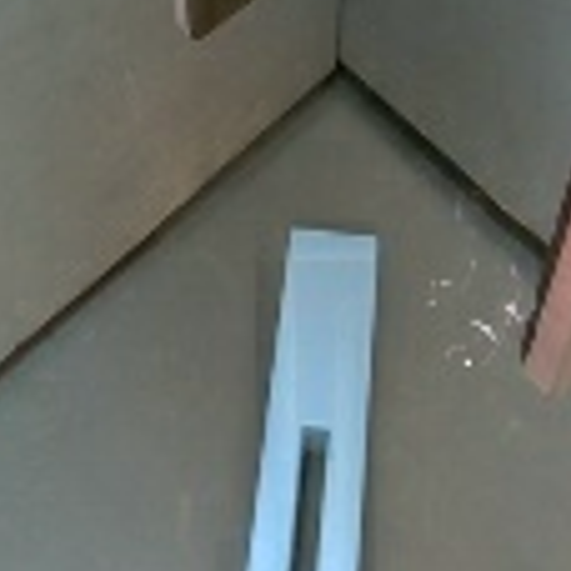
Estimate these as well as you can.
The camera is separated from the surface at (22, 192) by 13.2 inches.
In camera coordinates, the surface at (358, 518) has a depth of 11.3 inches.
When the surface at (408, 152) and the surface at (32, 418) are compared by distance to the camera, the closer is the surface at (32, 418).
